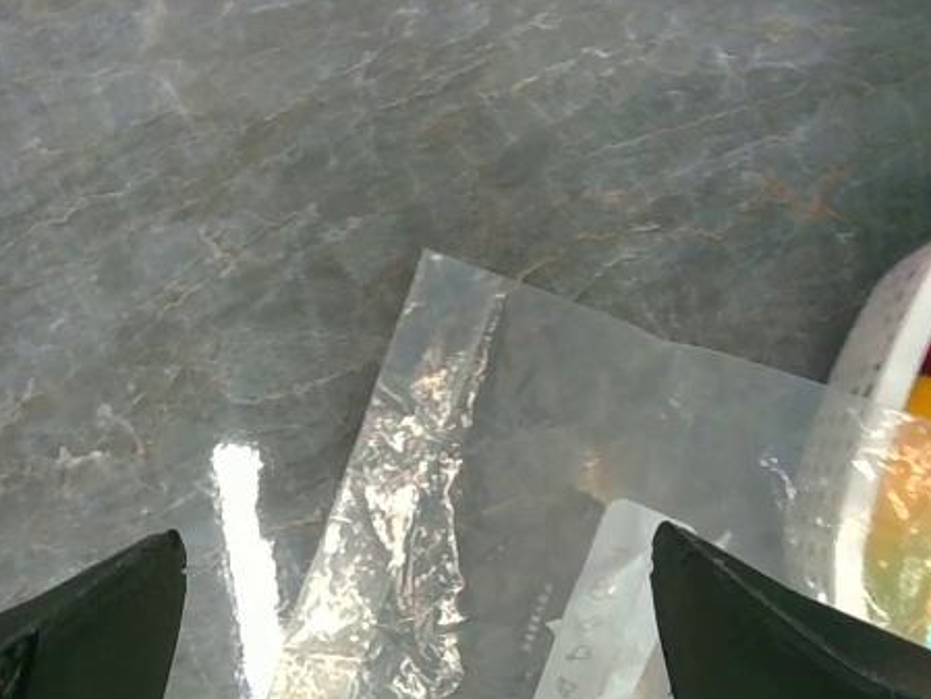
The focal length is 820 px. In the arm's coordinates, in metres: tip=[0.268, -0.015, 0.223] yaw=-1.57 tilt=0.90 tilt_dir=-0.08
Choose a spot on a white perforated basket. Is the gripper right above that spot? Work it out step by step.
White perforated basket: at (898, 320)
Spot straight below the gripper: (374, 498)
Error right in the image ≈ 0.194 m
Error up in the image ≈ 0.068 m
Image right, in the arm's axes = (cos(yaw), sin(yaw)) = (cos(-1.57), sin(-1.57)) = (0.001, -1.000)
Image up, in the arm's axes = (-sin(yaw), cos(yaw)) = (1.000, 0.001)
Move = error right × image right + error up × image up = 0.194 × (0.001, -1.000) + 0.068 × (1.000, 0.001) = (0.068, -0.194) m
Goal = tip + move = (0.268, -0.015) + (0.068, -0.194) = (0.336, -0.209) m
Length of the move = √(0.068² + (-0.194)²) = 0.206 m
Lined up (within 0.02 m)? 0.206 ≥ 0.02, so no
